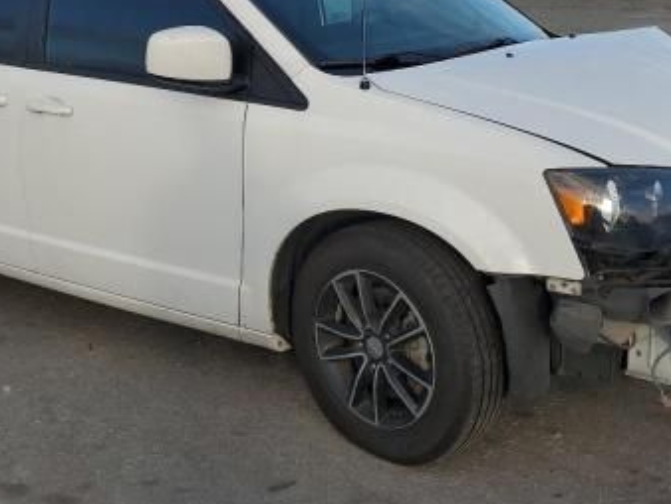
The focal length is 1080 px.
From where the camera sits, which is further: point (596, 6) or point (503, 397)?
point (596, 6)

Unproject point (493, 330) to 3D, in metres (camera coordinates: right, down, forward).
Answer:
(0.47, 0.23, 3.27)

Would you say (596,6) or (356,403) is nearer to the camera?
(356,403)

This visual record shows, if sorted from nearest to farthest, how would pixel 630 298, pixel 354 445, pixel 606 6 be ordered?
1. pixel 630 298
2. pixel 354 445
3. pixel 606 6

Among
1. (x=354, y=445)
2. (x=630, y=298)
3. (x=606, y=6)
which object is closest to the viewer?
(x=630, y=298)

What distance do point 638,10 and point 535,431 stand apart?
28215mm

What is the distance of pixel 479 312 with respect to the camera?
10.6 feet

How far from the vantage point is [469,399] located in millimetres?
3285

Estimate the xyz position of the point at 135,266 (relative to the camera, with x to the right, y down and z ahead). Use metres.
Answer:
(-0.75, 0.06, 4.02)

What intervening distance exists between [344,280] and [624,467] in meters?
1.08

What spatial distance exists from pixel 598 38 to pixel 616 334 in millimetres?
1494

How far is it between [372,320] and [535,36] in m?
1.61

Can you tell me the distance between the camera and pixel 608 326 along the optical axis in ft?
10.6

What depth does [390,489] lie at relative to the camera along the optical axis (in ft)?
11.2

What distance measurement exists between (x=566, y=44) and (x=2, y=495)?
8.40 ft

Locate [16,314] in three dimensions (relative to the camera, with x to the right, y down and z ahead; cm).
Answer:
(-150, 29, 502)

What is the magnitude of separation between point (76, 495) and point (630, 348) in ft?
5.77

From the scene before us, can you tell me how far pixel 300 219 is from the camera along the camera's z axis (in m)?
3.50

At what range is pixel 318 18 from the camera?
12.4 ft

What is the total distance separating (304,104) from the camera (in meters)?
3.48

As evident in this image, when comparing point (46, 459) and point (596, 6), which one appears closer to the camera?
point (46, 459)

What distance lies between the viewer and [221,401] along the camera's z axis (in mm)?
4071

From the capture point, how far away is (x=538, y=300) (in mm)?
3248
